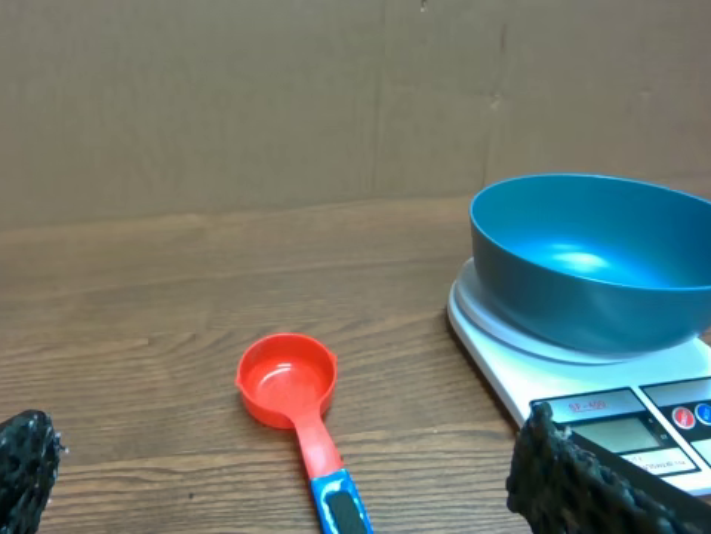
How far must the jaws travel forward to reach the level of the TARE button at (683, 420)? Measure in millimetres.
138
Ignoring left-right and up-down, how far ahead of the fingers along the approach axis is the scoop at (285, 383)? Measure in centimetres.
18.5
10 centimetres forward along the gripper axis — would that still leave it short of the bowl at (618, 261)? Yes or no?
Yes.
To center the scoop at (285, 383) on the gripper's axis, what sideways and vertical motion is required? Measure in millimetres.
left: 5 / down: 139
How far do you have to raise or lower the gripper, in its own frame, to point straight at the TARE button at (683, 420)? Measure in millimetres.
down: 128
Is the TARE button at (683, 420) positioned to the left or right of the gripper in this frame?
right
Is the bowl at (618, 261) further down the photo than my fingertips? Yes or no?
No.
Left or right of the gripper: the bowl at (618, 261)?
right
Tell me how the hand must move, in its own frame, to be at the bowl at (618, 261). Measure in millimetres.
right: 252 / down: 86 / forward: 264
